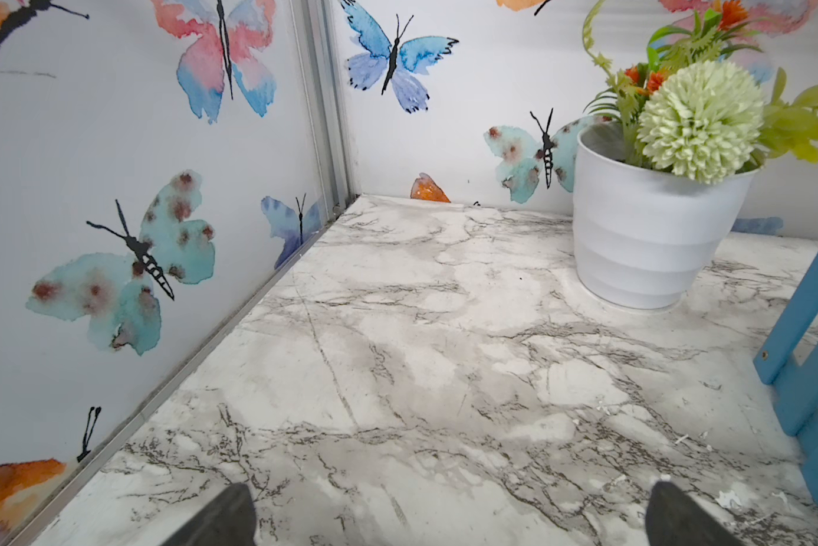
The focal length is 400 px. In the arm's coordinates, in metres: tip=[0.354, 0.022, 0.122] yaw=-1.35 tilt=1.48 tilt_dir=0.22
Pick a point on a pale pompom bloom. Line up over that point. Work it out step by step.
Pale pompom bloom: pixel (702, 117)
Spot straight below the gripper: below the picture
Gap right in the picture: about 0.145 m
Gap up in the picture: about 0.176 m
Picture right, in the arm's axes = (cos(yaw), sin(yaw)) = (cos(-1.35), sin(-1.35)) = (0.219, -0.976)
Picture up, in the arm's axes = (-sin(yaw), cos(yaw)) = (0.976, 0.219)
Move = gap right * picture right + gap up * picture up = 0.145 * (0.219, -0.976) + 0.176 * (0.976, 0.219) = (0.204, -0.103) m
New position = tip + move = (0.354, 0.022) + (0.204, -0.103) = (0.558, -0.081) m
Length of the move = sqrt(0.204^2 + (-0.103)^2) = 0.229 m
Lined up already (within 0.02 m)? 0.229 >= 0.02, so no
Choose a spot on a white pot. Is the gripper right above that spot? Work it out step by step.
White pot: pixel (654, 220)
Spot straight below the gripper: below the picture
Gap right in the picture: about 0.147 m
Gap up in the picture: about 0.194 m
Picture right, in the arm's axes = (cos(yaw), sin(yaw)) = (cos(-1.35), sin(-1.35)) = (0.219, -0.976)
Picture up, in the arm's axes = (-sin(yaw), cos(yaw)) = (0.976, 0.219)
Move = gap right * picture right + gap up * picture up = 0.147 * (0.219, -0.976) + 0.194 * (0.976, 0.219) = (0.222, -0.101) m
New position = tip + move = (0.354, 0.022) + (0.222, -0.101) = (0.576, -0.079) m
Length of the move = sqrt(0.222^2 + (-0.101)^2) = 0.244 m
Lined up (within 0.02 m)? 0.244 >= 0.02, so no
